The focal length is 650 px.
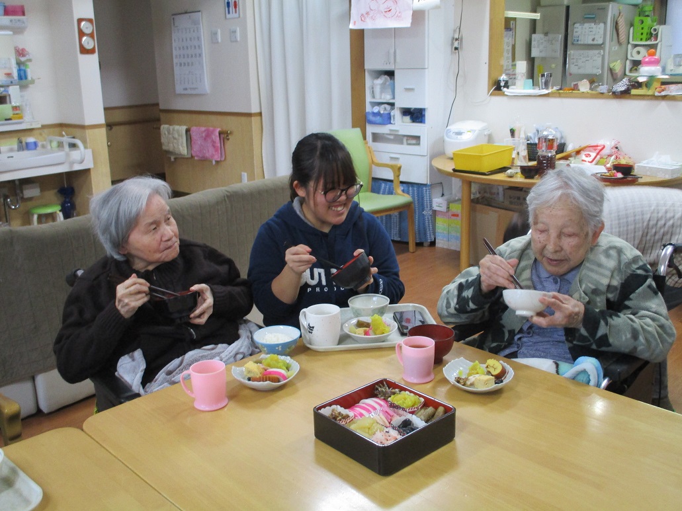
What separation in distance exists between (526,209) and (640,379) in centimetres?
56

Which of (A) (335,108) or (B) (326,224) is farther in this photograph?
(A) (335,108)

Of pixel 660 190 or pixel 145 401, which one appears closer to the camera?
pixel 145 401

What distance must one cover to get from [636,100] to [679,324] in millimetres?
1413

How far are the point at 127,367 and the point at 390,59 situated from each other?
3.65 metres

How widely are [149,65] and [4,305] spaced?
5273mm

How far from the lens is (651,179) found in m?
3.53

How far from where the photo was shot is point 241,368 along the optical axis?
1.53 metres

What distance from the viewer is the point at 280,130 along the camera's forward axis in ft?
18.1

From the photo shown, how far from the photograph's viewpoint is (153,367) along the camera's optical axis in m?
1.80

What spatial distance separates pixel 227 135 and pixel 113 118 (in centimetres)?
158

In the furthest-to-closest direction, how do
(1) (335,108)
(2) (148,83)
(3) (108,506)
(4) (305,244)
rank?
(2) (148,83) → (1) (335,108) → (4) (305,244) → (3) (108,506)

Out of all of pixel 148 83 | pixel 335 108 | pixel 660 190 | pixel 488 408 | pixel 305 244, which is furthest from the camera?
pixel 148 83

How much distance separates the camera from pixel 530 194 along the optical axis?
69.1 inches

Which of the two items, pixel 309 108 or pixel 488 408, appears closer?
pixel 488 408

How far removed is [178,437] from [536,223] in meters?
1.04

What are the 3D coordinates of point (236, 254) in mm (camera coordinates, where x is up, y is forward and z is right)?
(3, 3031, -487)

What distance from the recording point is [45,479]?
1.14 metres

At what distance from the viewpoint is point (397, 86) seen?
4.84m

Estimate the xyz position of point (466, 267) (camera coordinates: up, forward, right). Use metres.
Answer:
(-0.08, 4.18, 0.81)

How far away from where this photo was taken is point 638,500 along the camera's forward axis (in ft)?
3.40

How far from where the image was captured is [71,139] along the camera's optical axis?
502cm

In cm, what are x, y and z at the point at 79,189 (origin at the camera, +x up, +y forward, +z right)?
(54, 527, -211)
